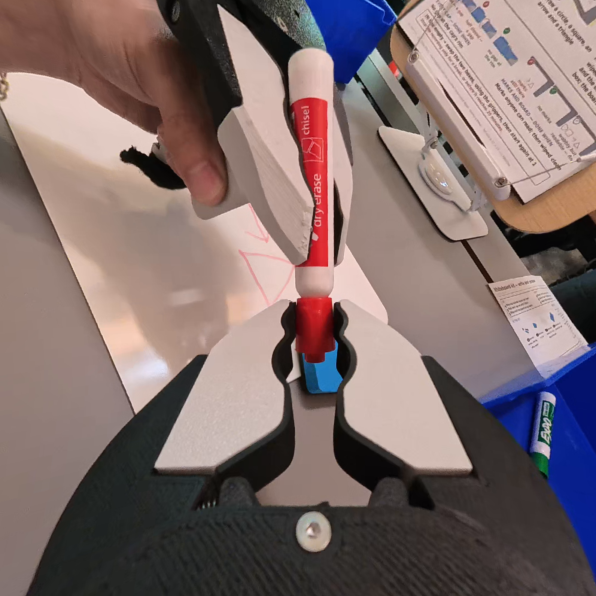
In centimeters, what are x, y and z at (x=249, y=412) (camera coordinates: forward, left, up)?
(7.4, 1.2, -2.9)

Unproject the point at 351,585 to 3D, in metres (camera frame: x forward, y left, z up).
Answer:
(0.040, -0.008, -0.042)

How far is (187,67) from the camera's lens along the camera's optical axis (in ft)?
0.43

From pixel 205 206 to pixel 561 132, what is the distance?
0.40 metres

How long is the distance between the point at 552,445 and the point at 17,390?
48.3 centimetres

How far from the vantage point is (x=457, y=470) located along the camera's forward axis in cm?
5.8

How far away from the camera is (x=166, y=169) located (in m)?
0.20

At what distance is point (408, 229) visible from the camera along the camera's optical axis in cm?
40.2

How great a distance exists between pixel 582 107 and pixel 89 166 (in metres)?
0.47

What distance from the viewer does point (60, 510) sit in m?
0.13

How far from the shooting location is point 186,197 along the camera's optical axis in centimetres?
25.4

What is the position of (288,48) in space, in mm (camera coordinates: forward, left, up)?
(148, 3, 112)

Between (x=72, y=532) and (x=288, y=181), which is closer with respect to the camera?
(x=72, y=532)

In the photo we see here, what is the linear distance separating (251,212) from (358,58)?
0.38 meters

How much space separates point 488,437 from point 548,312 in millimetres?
585

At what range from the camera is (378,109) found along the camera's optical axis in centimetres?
55.4

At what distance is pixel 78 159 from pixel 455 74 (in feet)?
1.34

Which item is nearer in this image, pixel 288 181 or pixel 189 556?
pixel 189 556

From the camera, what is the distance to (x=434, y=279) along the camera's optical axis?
376 millimetres

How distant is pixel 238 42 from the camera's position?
118 mm
